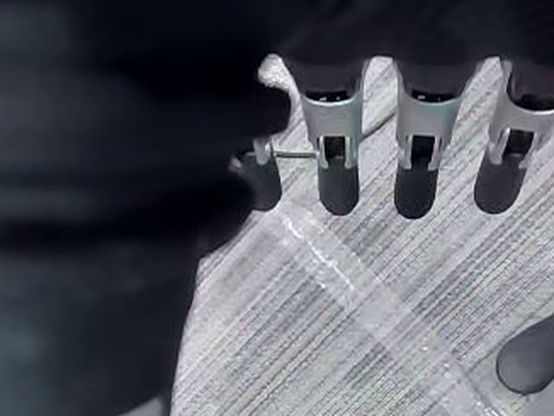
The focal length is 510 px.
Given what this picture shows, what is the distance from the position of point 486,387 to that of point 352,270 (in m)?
0.20

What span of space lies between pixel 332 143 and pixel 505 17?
81 millimetres

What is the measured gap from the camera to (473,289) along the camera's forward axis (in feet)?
1.75

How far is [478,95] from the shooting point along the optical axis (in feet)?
1.85

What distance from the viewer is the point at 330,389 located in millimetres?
563

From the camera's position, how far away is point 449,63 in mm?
90

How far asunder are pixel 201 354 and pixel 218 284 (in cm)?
8.8

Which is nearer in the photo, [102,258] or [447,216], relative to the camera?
[102,258]

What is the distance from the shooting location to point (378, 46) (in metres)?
0.09

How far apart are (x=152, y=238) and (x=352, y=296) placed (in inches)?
20.94

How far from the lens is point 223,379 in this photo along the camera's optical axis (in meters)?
0.61

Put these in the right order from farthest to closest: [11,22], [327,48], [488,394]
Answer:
[488,394]
[327,48]
[11,22]

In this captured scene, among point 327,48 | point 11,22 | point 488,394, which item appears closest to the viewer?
point 11,22

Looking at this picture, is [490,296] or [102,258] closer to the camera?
[102,258]

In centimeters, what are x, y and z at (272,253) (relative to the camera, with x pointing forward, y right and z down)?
(61.2, -0.5, 5.4)

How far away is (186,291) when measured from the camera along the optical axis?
0.07 meters

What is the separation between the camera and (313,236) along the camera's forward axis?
59.9 centimetres

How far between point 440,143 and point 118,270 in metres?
0.12

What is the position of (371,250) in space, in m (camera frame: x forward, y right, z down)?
(0.574, 0.106, 0.047)

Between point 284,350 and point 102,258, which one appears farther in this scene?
point 284,350

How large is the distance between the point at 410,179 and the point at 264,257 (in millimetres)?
452

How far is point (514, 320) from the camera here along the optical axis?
1.691ft

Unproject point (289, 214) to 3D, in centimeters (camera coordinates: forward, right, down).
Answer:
(61.3, 1.5, 0.9)
